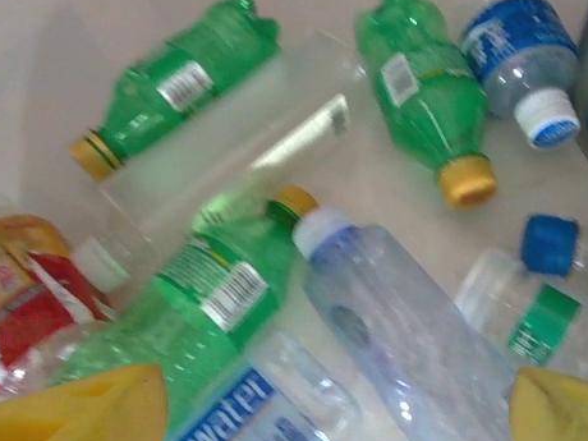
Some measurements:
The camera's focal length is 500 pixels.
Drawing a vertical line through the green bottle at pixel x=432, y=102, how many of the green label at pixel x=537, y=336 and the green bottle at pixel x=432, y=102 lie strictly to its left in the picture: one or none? none
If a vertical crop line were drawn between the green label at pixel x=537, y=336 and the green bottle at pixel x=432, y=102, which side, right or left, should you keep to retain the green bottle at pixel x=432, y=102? left
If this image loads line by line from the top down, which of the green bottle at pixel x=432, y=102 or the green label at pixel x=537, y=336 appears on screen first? the green bottle
